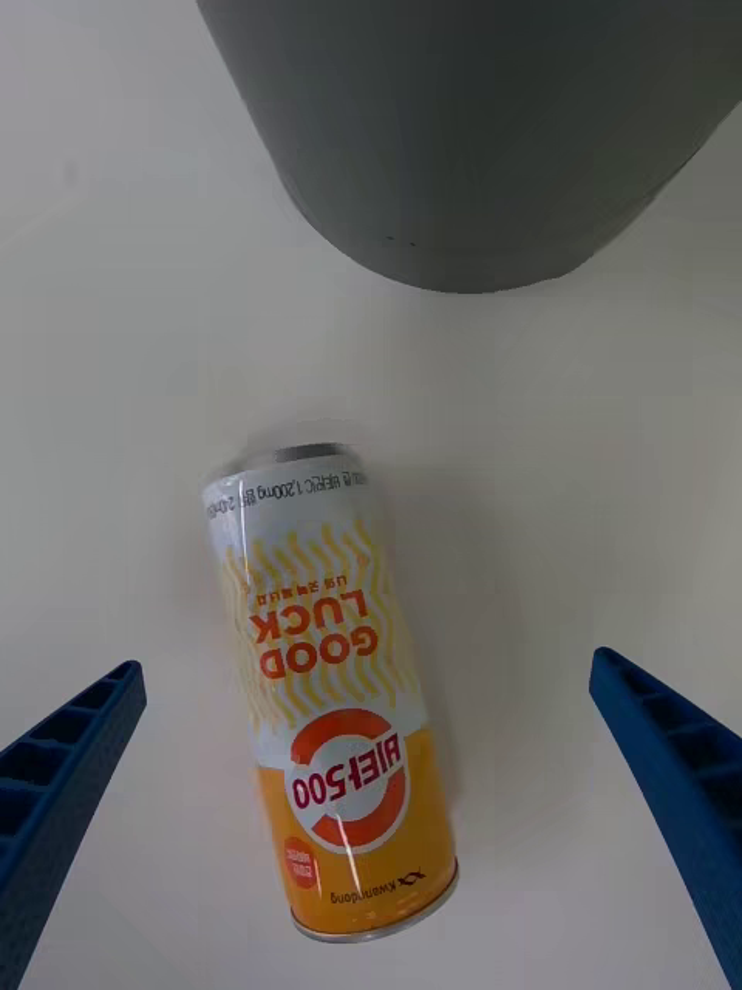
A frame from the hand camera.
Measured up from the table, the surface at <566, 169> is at 78 mm.
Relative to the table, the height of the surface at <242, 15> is 105 mm.
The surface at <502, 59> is 116 mm above the table.
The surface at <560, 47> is 119 mm above the table.
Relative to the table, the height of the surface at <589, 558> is 0 mm.
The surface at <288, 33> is 109 mm above the table.
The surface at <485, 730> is 0 mm above the table.
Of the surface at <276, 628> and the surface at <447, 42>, the surface at <276, 628> is lower.
